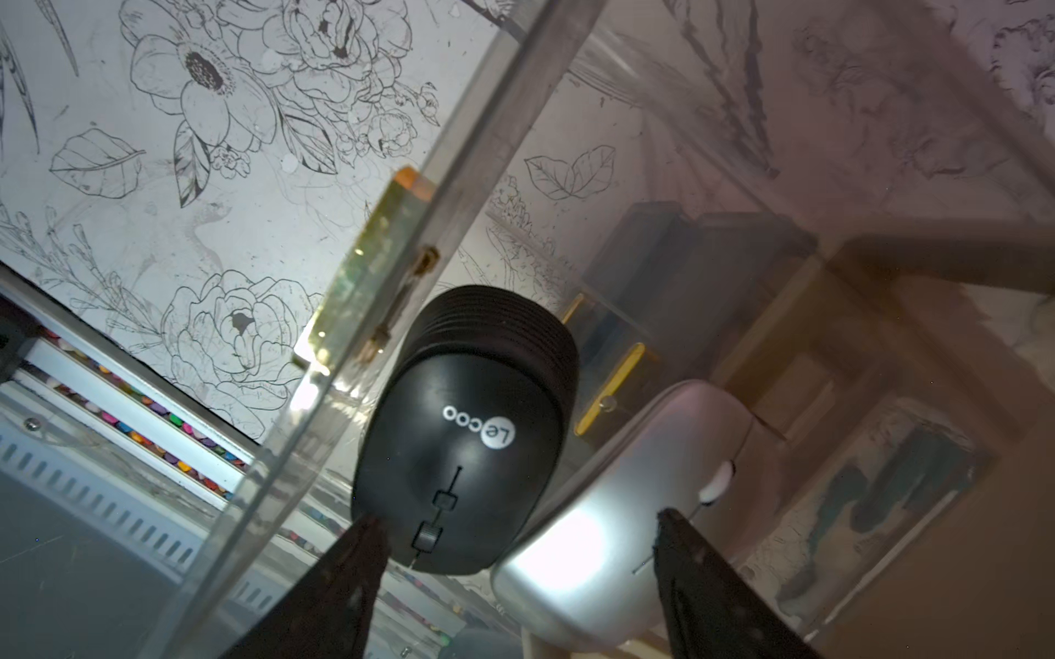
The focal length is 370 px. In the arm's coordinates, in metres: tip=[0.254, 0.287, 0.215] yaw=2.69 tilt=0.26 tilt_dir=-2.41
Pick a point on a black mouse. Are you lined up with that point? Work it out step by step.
Black mouse: pixel (463, 440)
Going straight down, the gripper lands at: (515, 491)
Offset right in the picture ≈ -0.015 m
Offset up in the picture ≈ 0.017 m
Picture right, in the arm's axes = (cos(yaw), sin(yaw)) = (cos(2.69), sin(2.69)) = (-0.900, 0.436)
Picture up, in the arm's axes = (-sin(yaw), cos(yaw)) = (-0.436, -0.900)
Move = offset right × picture right + offset up × picture up = -0.015 × (-0.900, 0.436) + 0.017 × (-0.436, -0.900) = (0.006, -0.022) m
Goal = tip + move = (0.254, 0.287) + (0.006, -0.022) = (0.260, 0.265) m
Length of the move = √(0.006² + (-0.022)²) = 0.023 m
Lined up (within 0.02 m)? 0.023 ≥ 0.02, so no
